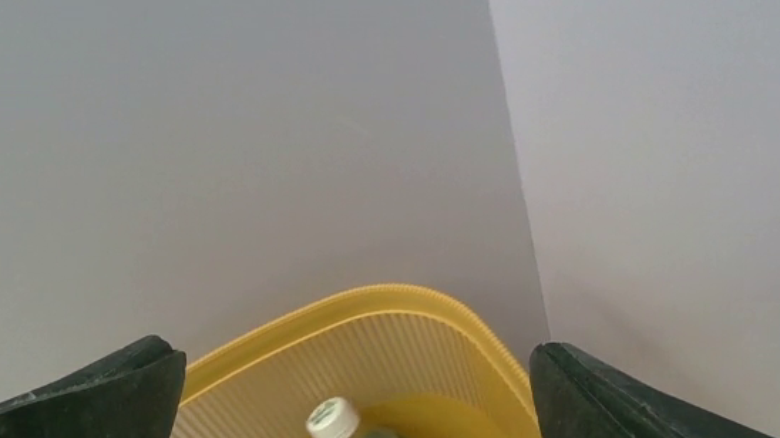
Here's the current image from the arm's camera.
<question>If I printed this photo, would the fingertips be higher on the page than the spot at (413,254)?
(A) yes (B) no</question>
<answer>B</answer>
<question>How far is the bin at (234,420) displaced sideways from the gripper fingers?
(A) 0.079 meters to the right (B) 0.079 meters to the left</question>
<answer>B</answer>
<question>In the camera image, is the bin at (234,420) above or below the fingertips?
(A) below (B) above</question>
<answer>A</answer>
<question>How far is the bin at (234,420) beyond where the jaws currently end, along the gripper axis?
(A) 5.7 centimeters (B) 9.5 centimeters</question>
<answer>B</answer>
